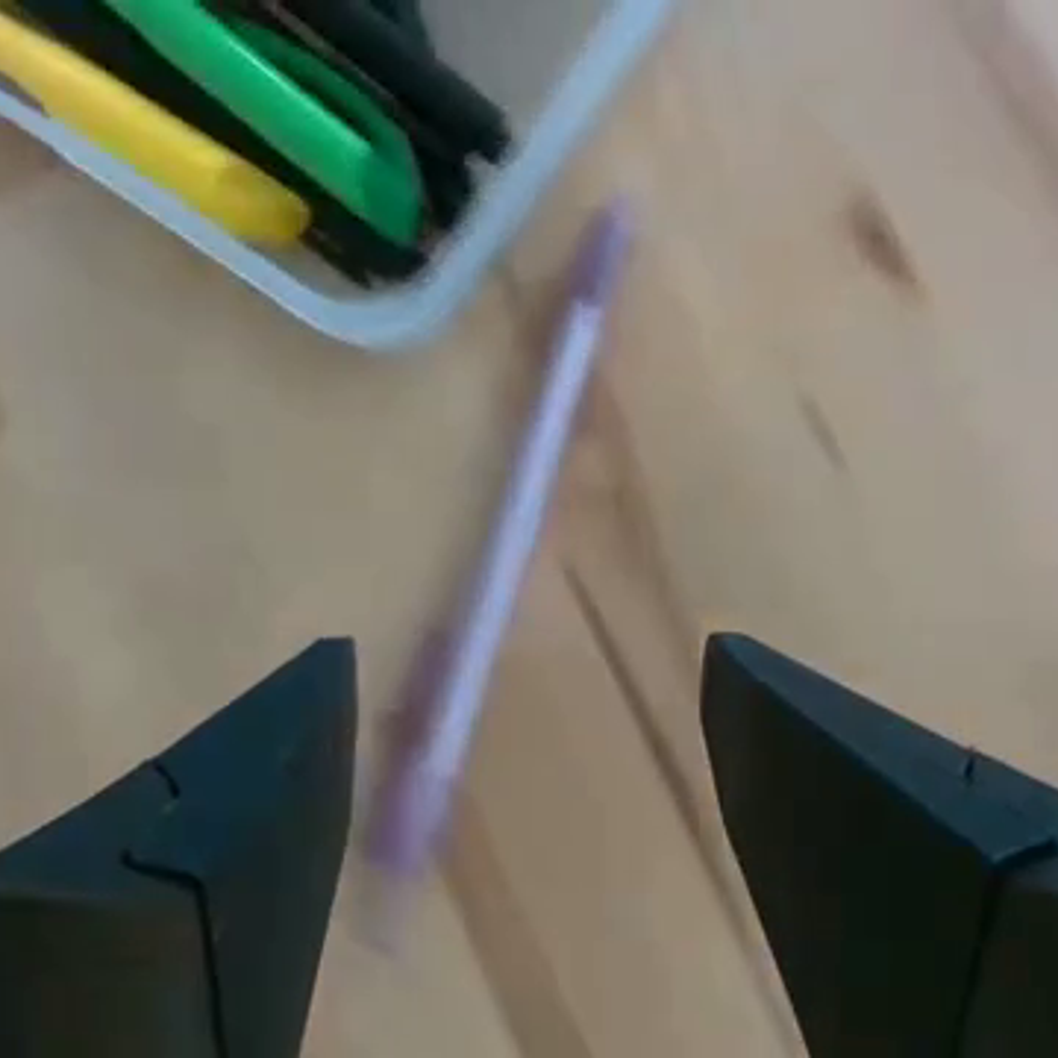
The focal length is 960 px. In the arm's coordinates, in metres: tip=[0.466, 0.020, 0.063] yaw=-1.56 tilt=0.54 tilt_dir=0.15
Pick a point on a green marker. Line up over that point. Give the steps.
Green marker: at (362, 171)
Spot straight below the gripper: (549, 693)
Offset right in the image ≈ -0.033 m
Offset up in the image ≈ 0.093 m
Image right, in the arm's axes = (cos(yaw), sin(yaw)) = (cos(-1.56), sin(-1.56)) = (0.011, -1.000)
Image up, in the arm's axes = (-sin(yaw), cos(yaw)) = (1.000, 0.011)
Move = offset right · image right + offset up · image up = -0.033 · (0.011, -1.000) + 0.093 · (1.000, 0.011) = (0.093, 0.034) m
Target = tip + move = (0.466, 0.020) + (0.093, 0.034) = (0.559, 0.054) m
Distance to move = √(0.093² + 0.034²) = 0.099 m
Already lined up (within 0.02 m)? 0.099 ≥ 0.02, so no
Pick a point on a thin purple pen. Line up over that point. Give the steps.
Thin purple pen: at (442, 706)
Spot straight below the gripper: (549, 693)
Offset right in the image ≈ -0.020 m
Offset up in the image ≈ -0.002 m
Image right, in the arm's axes = (cos(yaw), sin(yaw)) = (cos(-1.56), sin(-1.56)) = (0.011, -1.000)
Image up, in the arm's axes = (-sin(yaw), cos(yaw)) = (1.000, 0.011)
Move = offset right · image right + offset up · image up = -0.020 · (0.011, -1.000) + (-0.002) · (1.000, 0.011) = (-0.002, 0.020) m
Target = tip + move = (0.466, 0.020) + (-0.002, 0.020) = (0.464, 0.040) m
Distance to move = √((-0.002)² + 0.020²) = 0.02010 m
Already lined up (within 0.02 m)? 0.02010 ≥ 0.02, so no
